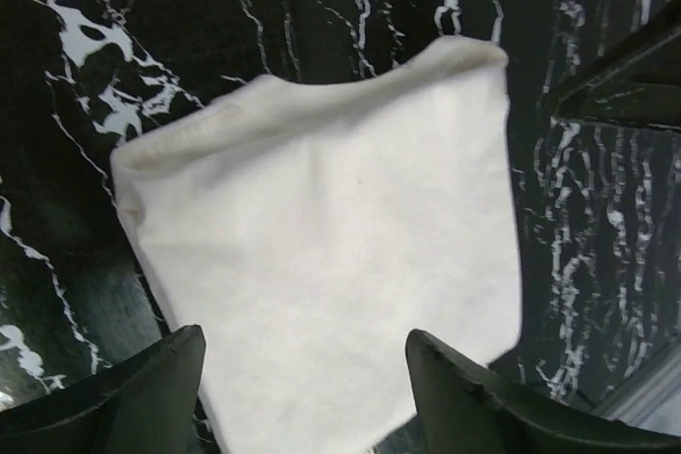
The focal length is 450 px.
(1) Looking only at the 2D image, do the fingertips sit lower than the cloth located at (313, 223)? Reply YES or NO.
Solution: YES
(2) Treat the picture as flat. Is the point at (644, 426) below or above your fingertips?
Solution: below
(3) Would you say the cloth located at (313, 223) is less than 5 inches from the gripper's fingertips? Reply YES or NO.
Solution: YES
